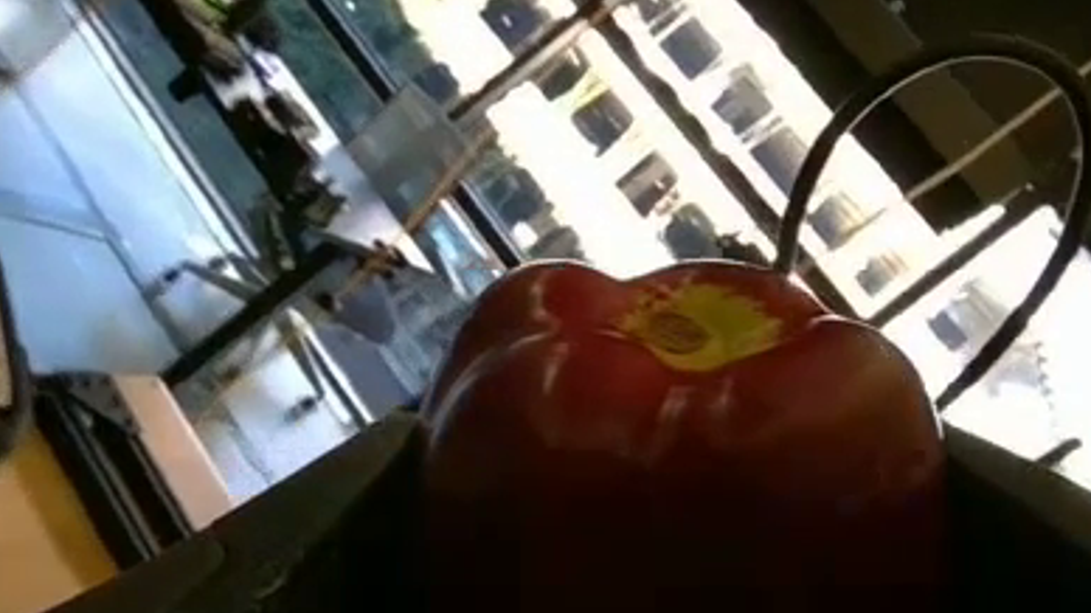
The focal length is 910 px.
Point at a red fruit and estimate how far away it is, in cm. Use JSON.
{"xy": [681, 566], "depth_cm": 7.8}
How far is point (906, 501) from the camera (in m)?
0.082
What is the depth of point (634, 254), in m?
3.938
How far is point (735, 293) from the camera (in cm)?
9.9
